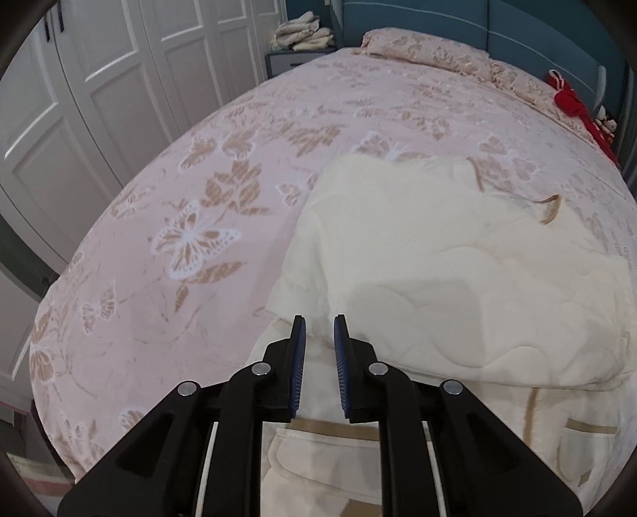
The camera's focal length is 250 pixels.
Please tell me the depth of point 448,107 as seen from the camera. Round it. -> It's 48 cm away.
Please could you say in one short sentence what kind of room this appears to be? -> It appears to be a bedroom.
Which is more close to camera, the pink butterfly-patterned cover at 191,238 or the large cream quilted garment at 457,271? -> The large cream quilted garment is closer.
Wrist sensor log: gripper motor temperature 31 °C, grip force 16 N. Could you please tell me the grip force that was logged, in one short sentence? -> The logged grip force was 16 N.
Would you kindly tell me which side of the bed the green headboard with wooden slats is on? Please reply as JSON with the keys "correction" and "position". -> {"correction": "The headboard is blue and padded, not green with wooden slats.", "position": "at the far end of the bed, near the top of the photo"}
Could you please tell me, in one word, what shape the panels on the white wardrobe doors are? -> Rectangular
